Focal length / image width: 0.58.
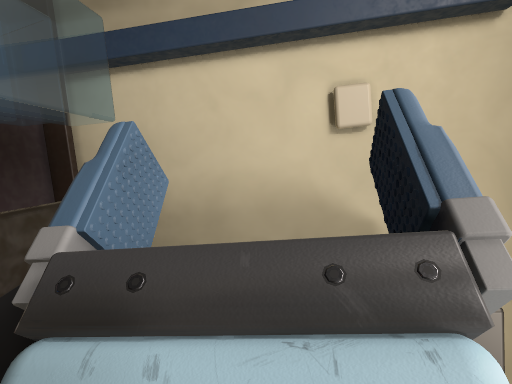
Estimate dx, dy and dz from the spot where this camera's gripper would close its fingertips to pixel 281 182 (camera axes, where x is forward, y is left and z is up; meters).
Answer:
(1.436, -0.130, 0.028)

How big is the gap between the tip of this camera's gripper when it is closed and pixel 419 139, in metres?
0.062

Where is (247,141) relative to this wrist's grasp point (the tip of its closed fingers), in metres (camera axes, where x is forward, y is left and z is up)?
(1.436, 0.045, 0.239)

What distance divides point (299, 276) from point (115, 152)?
0.272 feet

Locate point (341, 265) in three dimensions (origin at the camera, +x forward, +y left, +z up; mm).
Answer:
(63, -18, -15)

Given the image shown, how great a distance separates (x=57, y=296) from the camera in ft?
0.226

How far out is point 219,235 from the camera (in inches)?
64.58

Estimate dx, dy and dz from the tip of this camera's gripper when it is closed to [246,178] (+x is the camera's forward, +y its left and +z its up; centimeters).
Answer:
(145.8, 5.0, 4.9)

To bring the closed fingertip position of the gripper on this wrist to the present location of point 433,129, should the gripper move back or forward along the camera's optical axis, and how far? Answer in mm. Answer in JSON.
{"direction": "back", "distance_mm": 38}

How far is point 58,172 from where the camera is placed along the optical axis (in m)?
1.671

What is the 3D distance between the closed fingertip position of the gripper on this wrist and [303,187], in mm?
1444

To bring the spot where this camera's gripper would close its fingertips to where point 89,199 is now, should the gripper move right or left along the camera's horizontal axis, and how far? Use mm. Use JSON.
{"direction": "left", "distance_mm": 54}

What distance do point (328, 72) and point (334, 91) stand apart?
0.116 m

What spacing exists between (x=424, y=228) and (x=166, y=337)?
70mm

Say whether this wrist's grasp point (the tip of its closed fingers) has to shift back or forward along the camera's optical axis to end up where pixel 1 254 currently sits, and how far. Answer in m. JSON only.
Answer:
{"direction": "forward", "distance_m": 0.443}

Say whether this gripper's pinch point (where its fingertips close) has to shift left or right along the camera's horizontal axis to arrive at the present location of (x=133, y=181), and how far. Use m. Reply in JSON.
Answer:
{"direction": "left", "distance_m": 0.049}

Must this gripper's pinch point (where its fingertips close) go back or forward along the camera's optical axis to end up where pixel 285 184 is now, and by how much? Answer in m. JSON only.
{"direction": "forward", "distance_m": 1.434}

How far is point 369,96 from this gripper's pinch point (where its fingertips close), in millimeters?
1448

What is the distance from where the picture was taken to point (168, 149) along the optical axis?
5.335 feet

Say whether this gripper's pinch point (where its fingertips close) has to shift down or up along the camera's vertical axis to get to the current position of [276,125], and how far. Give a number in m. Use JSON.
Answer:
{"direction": "up", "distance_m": 0.315}
